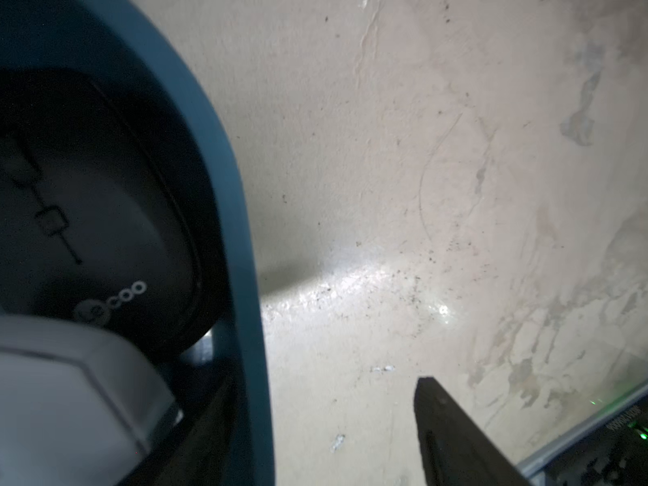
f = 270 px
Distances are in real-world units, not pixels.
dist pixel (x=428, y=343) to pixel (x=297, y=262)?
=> approx. 0.099 m
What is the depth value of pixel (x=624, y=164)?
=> approx. 0.185 m
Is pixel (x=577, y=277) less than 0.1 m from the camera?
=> no
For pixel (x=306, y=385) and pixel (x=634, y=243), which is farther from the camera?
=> pixel (x=634, y=243)
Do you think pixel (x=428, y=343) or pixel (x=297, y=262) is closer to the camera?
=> pixel (x=297, y=262)
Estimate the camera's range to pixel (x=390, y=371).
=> approx. 0.163 m
